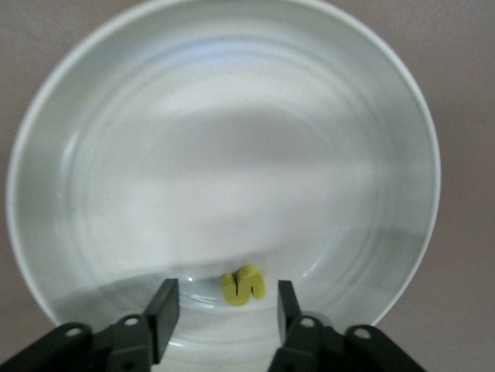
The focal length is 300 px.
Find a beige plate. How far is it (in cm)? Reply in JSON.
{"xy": [93, 100], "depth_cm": 12.4}
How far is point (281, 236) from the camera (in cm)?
16.8
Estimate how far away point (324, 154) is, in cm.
15.7
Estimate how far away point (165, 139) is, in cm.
14.1
